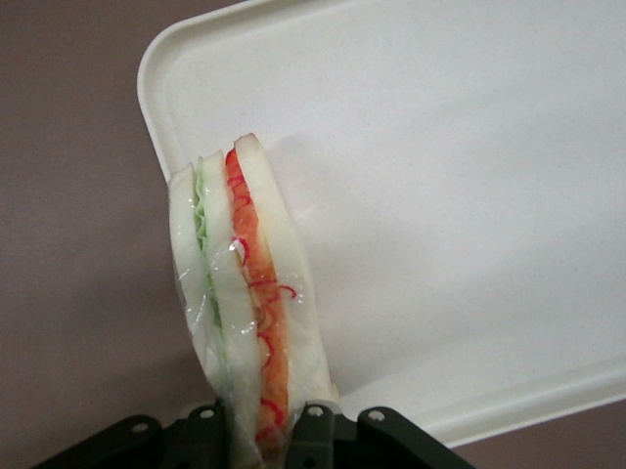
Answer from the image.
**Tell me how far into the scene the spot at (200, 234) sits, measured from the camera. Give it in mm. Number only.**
147

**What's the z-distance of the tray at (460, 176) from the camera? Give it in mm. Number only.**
213

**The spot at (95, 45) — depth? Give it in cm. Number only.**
20.3

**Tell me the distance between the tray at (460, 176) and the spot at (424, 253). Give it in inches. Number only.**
1.9

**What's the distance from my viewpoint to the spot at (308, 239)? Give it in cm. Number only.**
21.5

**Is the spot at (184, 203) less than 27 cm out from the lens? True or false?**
True

